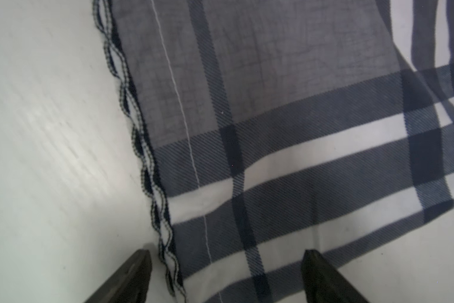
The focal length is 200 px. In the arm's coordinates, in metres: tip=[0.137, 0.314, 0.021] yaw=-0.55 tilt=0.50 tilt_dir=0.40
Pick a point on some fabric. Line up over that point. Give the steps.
Fabric: at (314, 103)
Going straight down, the gripper lands at: (214, 248)
Error right in the picture ≈ 0.054 m
Error up in the picture ≈ 0.073 m
Picture right, in the arm's axes = (cos(yaw), sin(yaw)) = (cos(-0.55), sin(-0.55)) = (0.853, -0.523)
Picture up, in the arm's axes = (-sin(yaw), cos(yaw)) = (0.523, 0.853)
Move = error right * picture right + error up * picture up = 0.054 * (0.853, -0.523) + 0.073 * (0.523, 0.853) = (0.084, 0.034) m
Goal = tip + move = (0.137, 0.314) + (0.084, 0.034) = (0.221, 0.348) m
Length of the move = sqrt(0.084^2 + 0.034^2) = 0.091 m
Lined up already (within 0.02 m)? 0.091 >= 0.02, so no
